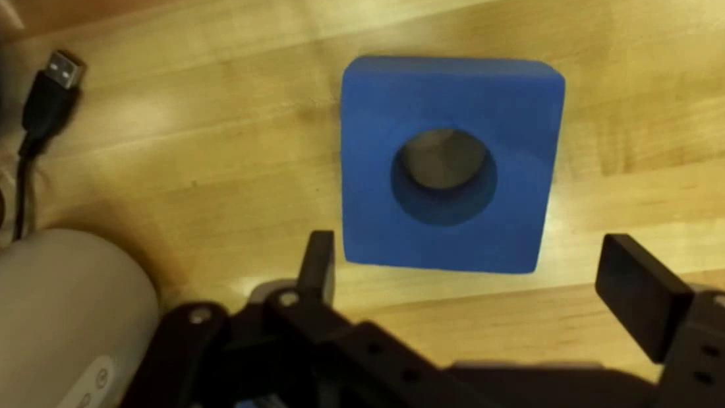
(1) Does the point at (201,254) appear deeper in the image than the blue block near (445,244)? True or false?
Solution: true
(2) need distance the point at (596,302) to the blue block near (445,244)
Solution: 9.4 centimetres
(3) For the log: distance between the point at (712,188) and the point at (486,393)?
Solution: 17.3 centimetres
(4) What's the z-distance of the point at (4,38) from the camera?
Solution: 21.3 centimetres
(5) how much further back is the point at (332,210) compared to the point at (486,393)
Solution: 14.4 centimetres
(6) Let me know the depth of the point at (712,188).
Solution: 19.7 centimetres
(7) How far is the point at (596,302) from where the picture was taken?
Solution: 22.7 centimetres
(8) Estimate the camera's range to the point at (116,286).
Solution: 22.7 centimetres
